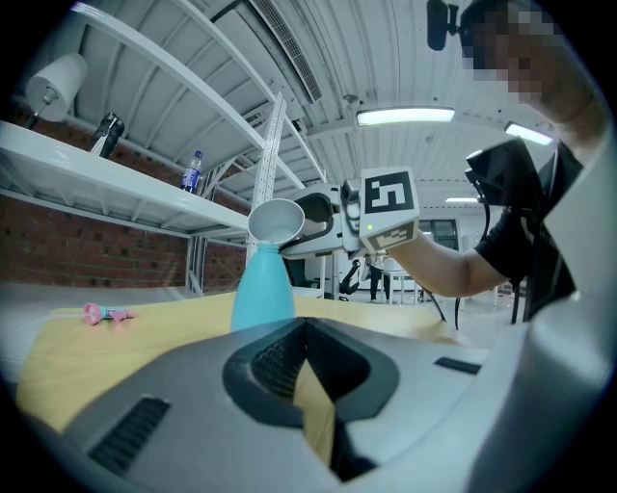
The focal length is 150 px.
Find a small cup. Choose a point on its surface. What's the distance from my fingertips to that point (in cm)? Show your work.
Where the fingertips would meet: at (317, 313), depth ≈ 11.0 cm
Small cup: at (277, 220), depth ≈ 21.9 cm
Forward = object depth - fingertip depth = 21.9 - 11.0 = 10.9 cm
Right of the fingertips ≈ -5.5 cm
Down from the fingertips ≈ -9.4 cm
Total distance = sqrt(forward^2 + right^2 + down^2) = sqrt(10.9^2 + (-5.5)^2 + (-9.4)^2) = 15.4 cm
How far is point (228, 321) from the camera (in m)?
0.238
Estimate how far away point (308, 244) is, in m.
0.198
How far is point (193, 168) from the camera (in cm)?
41.5
